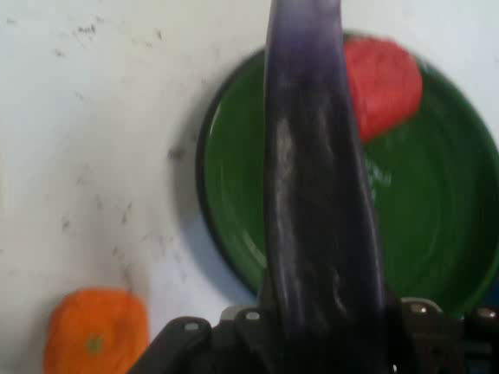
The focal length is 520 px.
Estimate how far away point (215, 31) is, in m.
0.380
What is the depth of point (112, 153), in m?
0.339
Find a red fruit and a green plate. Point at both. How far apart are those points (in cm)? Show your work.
Red fruit: pixel (382, 71), depth ~ 33.1 cm
Green plate: pixel (434, 166), depth ~ 38.3 cm
Difference across the image ~ 7.7 cm
Depth difference = 38.3 - 33.1 = 5.2 cm
Distance = sqrt(difference across the image**2 + depth difference**2) = sqrt(7.7**2 + 5.2**2) = 9.3 cm
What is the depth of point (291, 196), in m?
0.153
